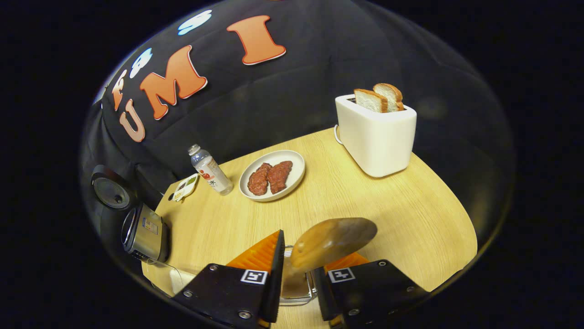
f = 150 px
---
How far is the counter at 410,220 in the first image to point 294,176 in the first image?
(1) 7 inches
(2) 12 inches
(2) 12 inches
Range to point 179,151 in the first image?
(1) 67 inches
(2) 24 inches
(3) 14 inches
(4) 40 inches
(2) 24 inches
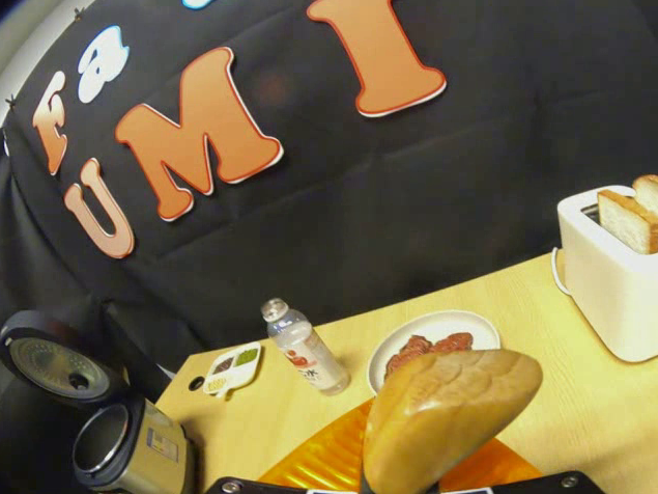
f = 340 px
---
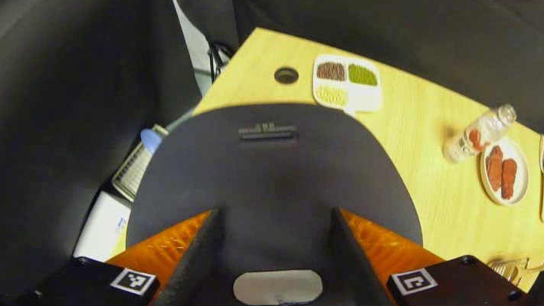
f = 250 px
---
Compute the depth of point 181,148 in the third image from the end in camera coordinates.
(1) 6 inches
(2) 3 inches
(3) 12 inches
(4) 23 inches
(4) 23 inches
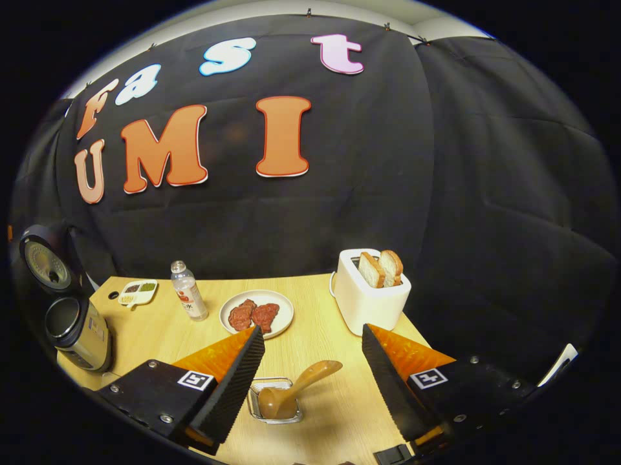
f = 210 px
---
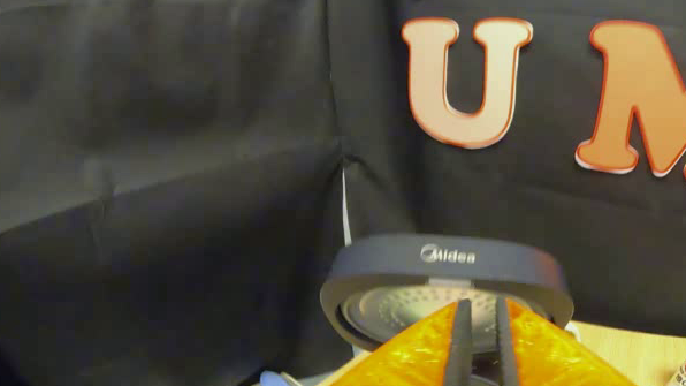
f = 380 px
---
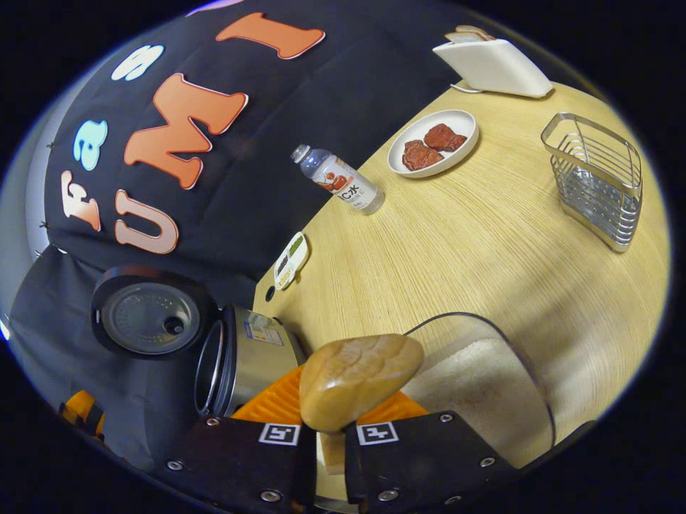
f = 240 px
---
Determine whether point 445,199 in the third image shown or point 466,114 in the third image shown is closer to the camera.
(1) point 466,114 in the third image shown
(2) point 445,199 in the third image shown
(2) point 445,199 in the third image shown
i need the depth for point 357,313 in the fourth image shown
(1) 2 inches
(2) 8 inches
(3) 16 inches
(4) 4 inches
(3) 16 inches
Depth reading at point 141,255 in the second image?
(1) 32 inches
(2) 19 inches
(1) 32 inches
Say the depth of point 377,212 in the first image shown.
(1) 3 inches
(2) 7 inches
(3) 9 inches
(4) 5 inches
(3) 9 inches
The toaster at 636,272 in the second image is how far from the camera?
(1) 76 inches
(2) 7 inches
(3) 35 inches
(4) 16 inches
(2) 7 inches
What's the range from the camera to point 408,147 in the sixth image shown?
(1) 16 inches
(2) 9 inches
(1) 16 inches
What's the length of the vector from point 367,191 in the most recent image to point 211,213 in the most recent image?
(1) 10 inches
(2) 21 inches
(2) 21 inches
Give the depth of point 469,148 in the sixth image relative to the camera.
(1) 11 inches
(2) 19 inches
(1) 11 inches
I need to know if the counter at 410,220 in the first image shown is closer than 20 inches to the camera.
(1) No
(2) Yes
(2) Yes
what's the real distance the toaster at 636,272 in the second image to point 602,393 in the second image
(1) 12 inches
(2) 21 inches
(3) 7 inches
(3) 7 inches
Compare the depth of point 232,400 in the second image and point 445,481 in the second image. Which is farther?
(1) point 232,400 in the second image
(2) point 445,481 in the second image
(1) point 232,400 in the second image
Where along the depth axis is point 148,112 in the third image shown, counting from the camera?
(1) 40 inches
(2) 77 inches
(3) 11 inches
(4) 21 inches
(1) 40 inches
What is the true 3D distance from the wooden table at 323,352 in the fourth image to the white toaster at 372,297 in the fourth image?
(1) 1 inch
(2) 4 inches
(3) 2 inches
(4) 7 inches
(4) 7 inches
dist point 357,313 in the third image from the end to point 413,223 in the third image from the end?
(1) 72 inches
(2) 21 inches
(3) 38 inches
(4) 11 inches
(2) 21 inches
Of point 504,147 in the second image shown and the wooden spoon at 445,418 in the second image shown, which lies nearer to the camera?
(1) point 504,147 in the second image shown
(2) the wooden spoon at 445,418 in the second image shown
(2) the wooden spoon at 445,418 in the second image shown
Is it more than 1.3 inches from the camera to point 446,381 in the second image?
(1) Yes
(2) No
(1) Yes
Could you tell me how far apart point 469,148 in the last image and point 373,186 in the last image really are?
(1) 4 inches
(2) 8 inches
(2) 8 inches
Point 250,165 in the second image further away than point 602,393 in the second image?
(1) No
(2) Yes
(2) Yes
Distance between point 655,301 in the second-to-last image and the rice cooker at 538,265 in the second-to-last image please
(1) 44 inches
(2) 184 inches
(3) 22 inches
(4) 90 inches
(3) 22 inches
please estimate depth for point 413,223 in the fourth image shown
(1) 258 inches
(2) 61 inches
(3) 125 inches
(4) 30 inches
(4) 30 inches
